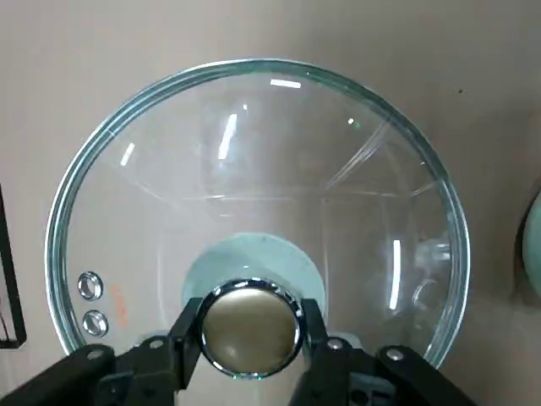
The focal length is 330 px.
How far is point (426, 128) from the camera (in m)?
0.372
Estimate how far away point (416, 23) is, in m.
0.346
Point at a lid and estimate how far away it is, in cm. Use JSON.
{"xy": [350, 232], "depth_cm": 35.7}
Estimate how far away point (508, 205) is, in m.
0.391
